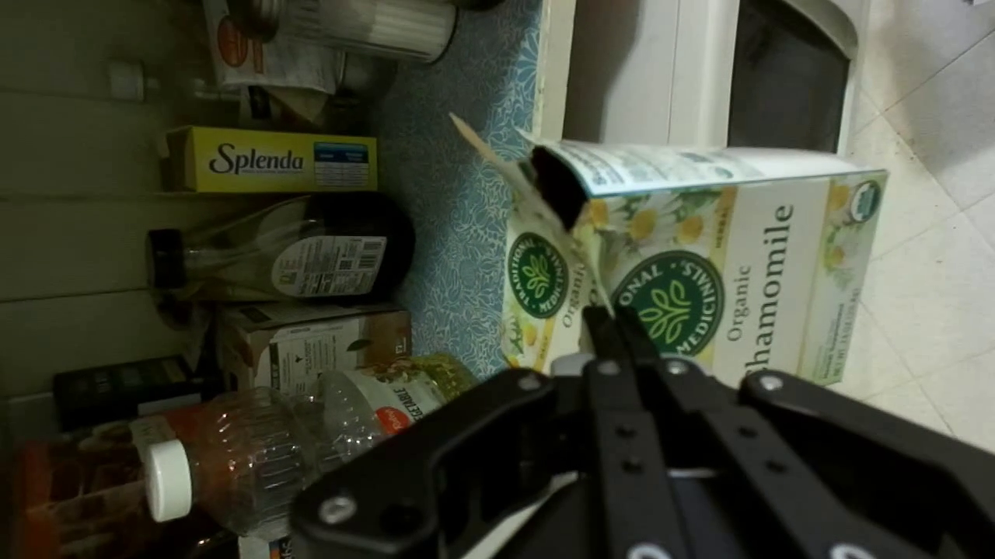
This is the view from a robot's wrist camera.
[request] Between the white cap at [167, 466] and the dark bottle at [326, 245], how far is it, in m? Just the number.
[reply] 0.18
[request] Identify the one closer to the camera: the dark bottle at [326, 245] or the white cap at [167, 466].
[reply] white cap
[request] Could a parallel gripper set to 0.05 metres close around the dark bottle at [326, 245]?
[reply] no
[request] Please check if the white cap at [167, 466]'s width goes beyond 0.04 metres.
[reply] no
